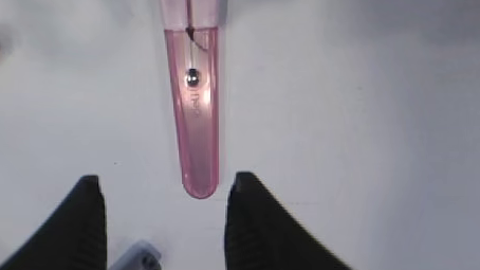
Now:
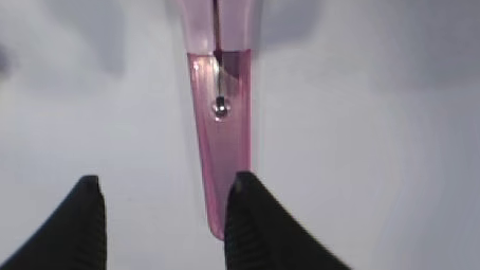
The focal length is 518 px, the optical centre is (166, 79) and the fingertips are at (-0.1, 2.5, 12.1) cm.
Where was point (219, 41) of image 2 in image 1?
[191, 20]
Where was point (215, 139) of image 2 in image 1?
[188, 106]
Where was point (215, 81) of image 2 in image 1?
[188, 53]
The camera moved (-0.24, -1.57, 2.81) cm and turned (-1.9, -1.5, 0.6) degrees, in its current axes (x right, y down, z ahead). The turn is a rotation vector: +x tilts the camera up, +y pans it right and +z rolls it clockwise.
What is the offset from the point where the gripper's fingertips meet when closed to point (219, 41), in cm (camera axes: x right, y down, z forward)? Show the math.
Match in image 1: (191, 20)
Lens distortion: small
With the camera's turn undone = (191, 20) rotated by (1.9, 1.5, -0.6) degrees = (204, 2)
Shift in y = 2 - 41 = -39 px
Pixels from centre = 2 - 79 = -77 px
Depth = (focal length × move down - pixels from centre × move ahead) / shift = (518 × (-1.57) - (-77) × 2.81) / (-39) = (-813.26 - (-216.37)) / (-39) = -596.89 / (-39) = 15.3 cm
Right of the camera = (x - centre x) × depth / focal length = (219 - 166) × 15.3 / 518 = 1.6 cm
Down from the camera = (y - centre y) × depth / focal length = (41 - 79) × 15.3 / 518 = -1.1 cm
Offset = (right, down, depth) - fingertips = (1.6, -1.1, 15.3) - (-0.1, 2.5, 12.1) = (1.7, -3.6, 3.2) cm
If I closed now, would that point be between the fingertips? no
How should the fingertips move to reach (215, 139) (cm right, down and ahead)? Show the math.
Match in image 1: (188, 106)
Lens distortion: small
With the camera's turn undone = (188, 106) rotated by (1.9, 1.5, -0.6) degrees = (202, 89)
Shift in y = 89 - 139 = -50 px
Pixels from centre = 89 - 79 = 10 px
Depth = (focal length × move down - pixels from centre × move ahead) / shift = (518 × (-1.57) - 10 × 2.81) / (-50) = (-813.26 - 28.1) / (-50) = -841.36 / (-50) = 16.8 cm
Right of the camera = (x - centre x) × depth / focal length = (215 - 166) × 16.8 / 518 = 1.6 cm
Down from the camera = (y - centre y) × depth / focal length = (139 - 79) × 16.8 / 518 = 1.9 cm
Offset = (right, down, depth) - fingertips = (1.6, 1.9, 16.8) - (-0.1, 2.5, 12.1) = (1.7, -0.6, 4.7) cm
If I closed now, would that point be between the fingertips? no
